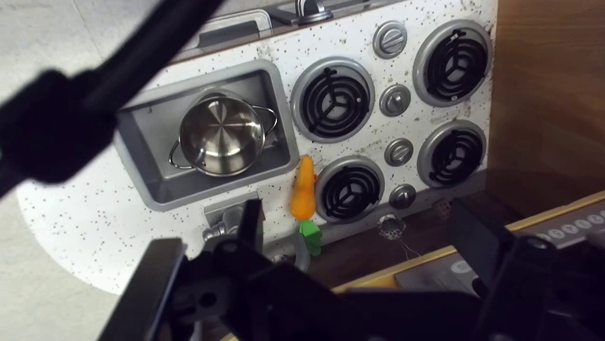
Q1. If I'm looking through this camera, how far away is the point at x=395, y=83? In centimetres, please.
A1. 53.2 centimetres

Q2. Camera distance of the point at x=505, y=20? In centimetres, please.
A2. 49.6 centimetres

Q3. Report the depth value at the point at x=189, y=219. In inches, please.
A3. 22.4 inches

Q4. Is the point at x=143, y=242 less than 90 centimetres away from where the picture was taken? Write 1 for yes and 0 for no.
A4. 1

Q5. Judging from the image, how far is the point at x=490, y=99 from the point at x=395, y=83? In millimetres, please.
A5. 183 millimetres

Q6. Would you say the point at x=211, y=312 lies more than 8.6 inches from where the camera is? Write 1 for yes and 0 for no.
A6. 0

